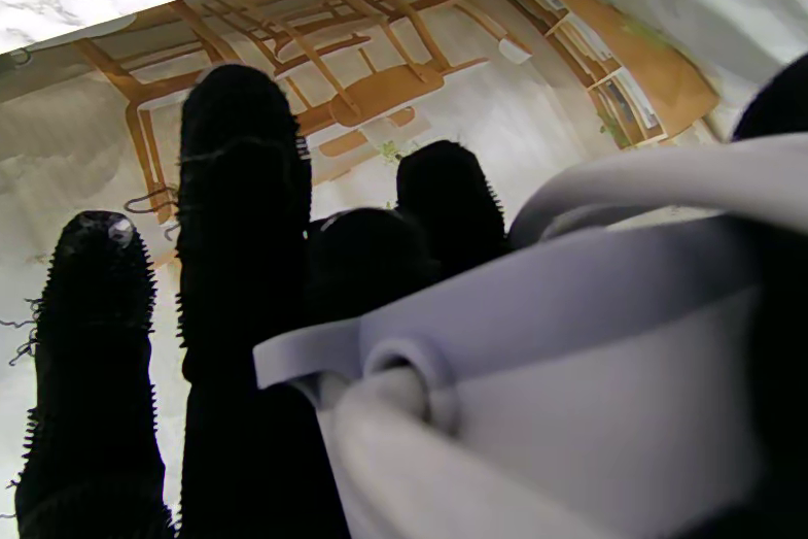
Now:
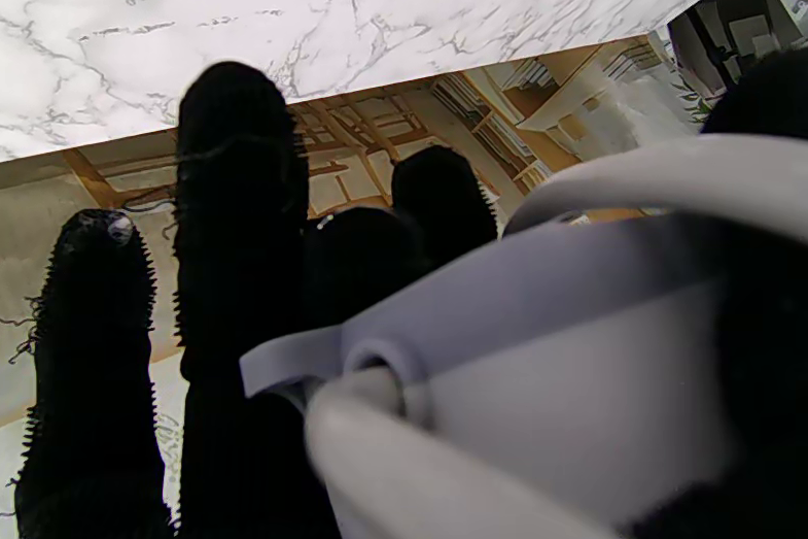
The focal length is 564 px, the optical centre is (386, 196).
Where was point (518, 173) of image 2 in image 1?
[549, 28]
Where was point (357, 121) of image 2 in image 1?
out of view
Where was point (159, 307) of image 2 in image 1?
hidden
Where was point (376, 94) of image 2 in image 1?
out of view
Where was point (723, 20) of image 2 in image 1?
out of view
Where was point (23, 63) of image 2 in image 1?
out of view
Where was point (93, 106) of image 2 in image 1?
out of view
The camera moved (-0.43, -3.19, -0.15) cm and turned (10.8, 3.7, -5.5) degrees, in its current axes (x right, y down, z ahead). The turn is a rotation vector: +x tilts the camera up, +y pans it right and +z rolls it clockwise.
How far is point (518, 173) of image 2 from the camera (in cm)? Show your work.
Match in image 1: (549, 28)
Lens distortion: small
Corrected for the turn = (549, 28) rotated by (-10.8, -3.7, 5.5) degrees = (515, 154)
Parallax in y = 154 - 173 = -19 px
Pixels from centre = 154 - 196 = -42 px
Depth = (focal length * move down - pixels from centre * move ahead) / parallax = (564 * (-3.19) - (-42) * (-0.15)) / (-19) = (-1799.16 - 6.3) / (-19) = -1805.46 / (-19) = 95.0 cm
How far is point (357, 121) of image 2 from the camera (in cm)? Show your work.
Match in image 1: out of view, so can't triangulate
Estimated depth: about 90.5 cm
